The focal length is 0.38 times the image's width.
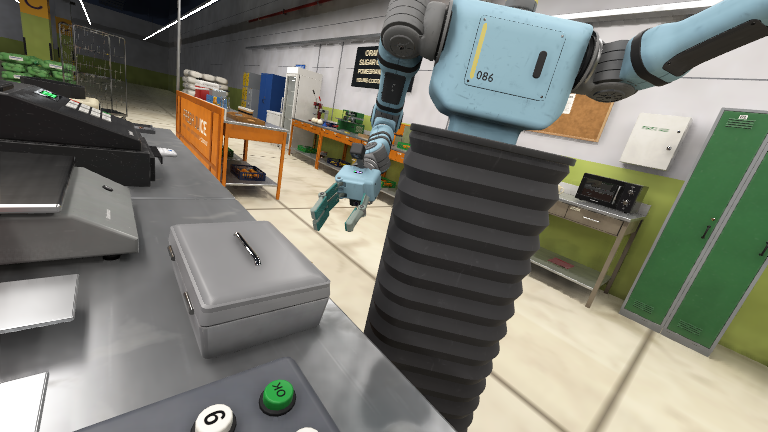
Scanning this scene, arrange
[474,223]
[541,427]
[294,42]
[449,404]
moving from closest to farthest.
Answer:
1. [474,223]
2. [449,404]
3. [541,427]
4. [294,42]

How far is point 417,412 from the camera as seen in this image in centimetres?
35.5

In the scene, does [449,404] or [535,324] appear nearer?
[449,404]

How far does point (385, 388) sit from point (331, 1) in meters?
8.270

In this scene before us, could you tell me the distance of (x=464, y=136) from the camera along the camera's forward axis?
1.710ft

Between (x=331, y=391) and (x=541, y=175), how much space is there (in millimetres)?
473

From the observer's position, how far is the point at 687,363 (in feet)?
7.242

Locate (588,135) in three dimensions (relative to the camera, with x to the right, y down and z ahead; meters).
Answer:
(2.179, -0.858, 3.248)

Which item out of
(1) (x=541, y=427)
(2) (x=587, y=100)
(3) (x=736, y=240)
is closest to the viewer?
(1) (x=541, y=427)

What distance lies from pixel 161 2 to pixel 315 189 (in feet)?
95.958

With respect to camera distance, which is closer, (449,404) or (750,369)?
(449,404)

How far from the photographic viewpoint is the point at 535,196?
1.778ft

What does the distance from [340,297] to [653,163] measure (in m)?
3.009

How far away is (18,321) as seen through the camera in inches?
12.42

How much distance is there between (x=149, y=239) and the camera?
1.947 feet

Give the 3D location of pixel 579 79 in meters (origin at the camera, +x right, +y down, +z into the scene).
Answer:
(0.378, -0.264, 0.589)

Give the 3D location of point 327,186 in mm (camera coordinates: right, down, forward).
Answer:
(-933, -487, 5032)

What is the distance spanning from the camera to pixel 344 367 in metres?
0.395

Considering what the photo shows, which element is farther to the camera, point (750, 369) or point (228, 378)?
point (750, 369)

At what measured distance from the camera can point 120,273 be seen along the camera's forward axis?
0.478m

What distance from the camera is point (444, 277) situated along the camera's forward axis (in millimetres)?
604

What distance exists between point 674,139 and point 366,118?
4631 mm

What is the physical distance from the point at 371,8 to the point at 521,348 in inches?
247.34
